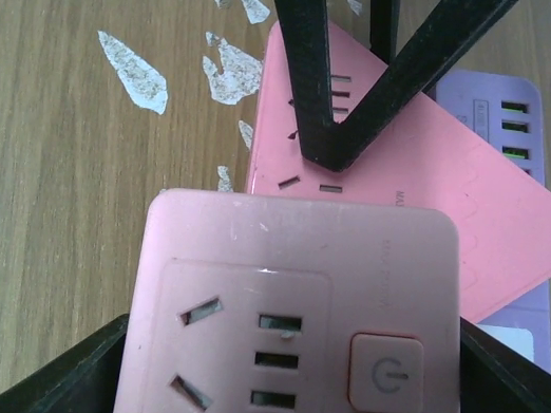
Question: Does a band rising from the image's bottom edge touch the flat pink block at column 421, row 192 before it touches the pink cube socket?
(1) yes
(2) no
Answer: (2)

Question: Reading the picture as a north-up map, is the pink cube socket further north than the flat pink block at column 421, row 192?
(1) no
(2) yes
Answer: (1)

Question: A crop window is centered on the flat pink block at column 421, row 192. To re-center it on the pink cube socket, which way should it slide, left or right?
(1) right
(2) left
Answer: (2)

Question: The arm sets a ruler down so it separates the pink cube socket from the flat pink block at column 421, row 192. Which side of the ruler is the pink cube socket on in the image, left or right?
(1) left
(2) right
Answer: (1)

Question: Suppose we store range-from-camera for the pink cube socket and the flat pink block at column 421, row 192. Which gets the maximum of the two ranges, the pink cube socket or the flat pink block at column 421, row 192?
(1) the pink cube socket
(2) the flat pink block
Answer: (2)

